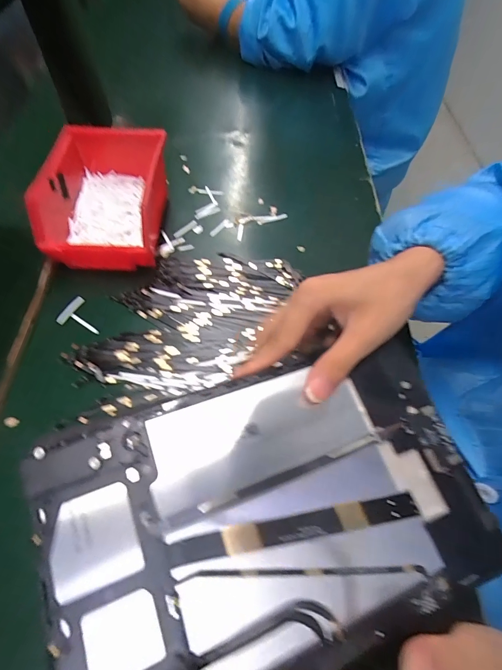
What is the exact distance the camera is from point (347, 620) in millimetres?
179

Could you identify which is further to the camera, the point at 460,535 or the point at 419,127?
the point at 419,127

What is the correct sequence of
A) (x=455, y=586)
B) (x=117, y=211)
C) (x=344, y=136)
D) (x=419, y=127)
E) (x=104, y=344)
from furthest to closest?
(x=419, y=127) → (x=344, y=136) → (x=117, y=211) → (x=104, y=344) → (x=455, y=586)

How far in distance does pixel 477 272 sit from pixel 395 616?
0.222m

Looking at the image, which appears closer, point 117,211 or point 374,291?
point 374,291

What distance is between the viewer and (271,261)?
372mm

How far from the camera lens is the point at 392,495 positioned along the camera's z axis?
0.682 feet

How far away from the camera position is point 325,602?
0.183m

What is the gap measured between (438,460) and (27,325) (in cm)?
34.5

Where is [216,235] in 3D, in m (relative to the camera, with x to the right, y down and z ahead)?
(-0.039, -0.111, 0.394)

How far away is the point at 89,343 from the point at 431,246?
291mm

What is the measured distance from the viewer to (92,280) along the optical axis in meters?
0.354

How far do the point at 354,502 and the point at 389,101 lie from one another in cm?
75.7

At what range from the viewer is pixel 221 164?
0.461 metres

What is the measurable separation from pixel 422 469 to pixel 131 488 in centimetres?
17.1

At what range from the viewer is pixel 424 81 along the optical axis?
2.266 ft

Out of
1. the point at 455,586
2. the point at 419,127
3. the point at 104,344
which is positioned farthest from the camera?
the point at 419,127

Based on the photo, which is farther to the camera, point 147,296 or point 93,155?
point 93,155

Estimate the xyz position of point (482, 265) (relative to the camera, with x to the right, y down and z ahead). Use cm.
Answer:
(16.5, -5.0, 25.2)

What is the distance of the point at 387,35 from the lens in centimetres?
58.5

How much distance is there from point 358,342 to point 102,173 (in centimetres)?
35.4

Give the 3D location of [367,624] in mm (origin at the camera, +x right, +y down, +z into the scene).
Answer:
(59, 147, 180)

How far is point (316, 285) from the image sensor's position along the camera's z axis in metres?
0.237
